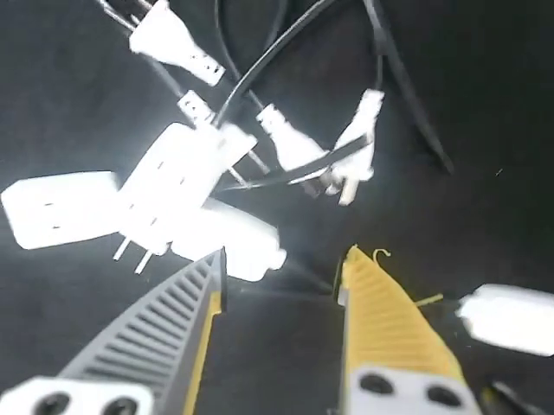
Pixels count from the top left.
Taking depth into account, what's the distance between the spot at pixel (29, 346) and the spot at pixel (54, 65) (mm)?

Close to 169 millimeters.

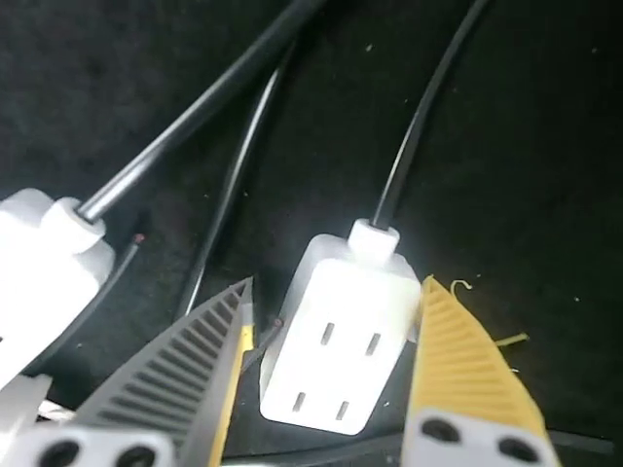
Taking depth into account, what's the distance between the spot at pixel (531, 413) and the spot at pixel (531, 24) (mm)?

Close to 79 millimeters.

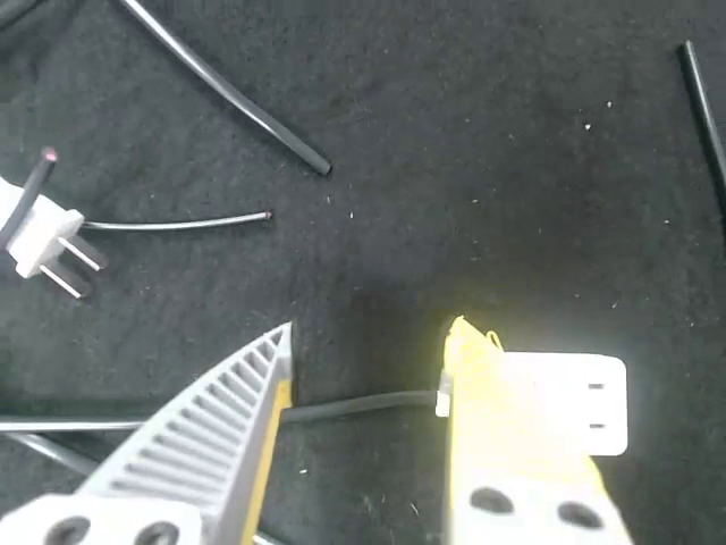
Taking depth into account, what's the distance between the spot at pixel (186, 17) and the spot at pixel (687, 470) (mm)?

Close to 234 millimeters.

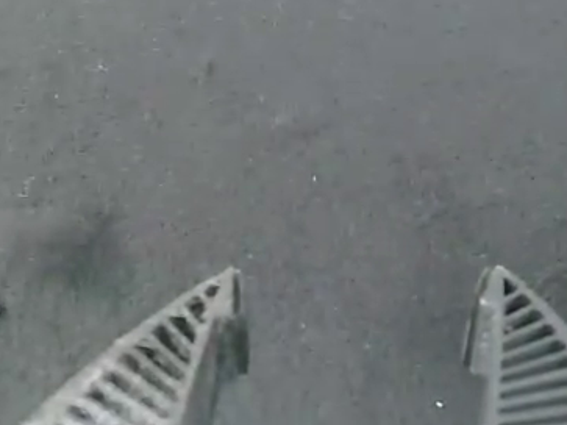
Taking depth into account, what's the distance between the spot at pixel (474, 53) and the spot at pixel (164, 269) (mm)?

Close to 128 millimeters.

